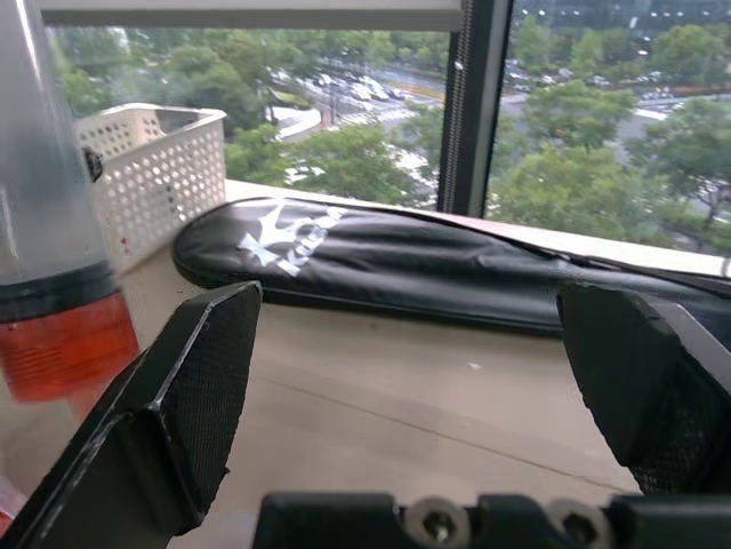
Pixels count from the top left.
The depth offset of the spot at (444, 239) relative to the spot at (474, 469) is 15.4cm.
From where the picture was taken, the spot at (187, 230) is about 46.2cm away.
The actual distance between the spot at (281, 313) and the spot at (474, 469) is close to 20.1cm.
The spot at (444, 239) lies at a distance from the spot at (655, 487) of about 36.1cm.
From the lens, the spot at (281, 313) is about 39.2cm away.
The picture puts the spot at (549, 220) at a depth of 104.7cm.
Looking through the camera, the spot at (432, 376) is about 32.9cm away.
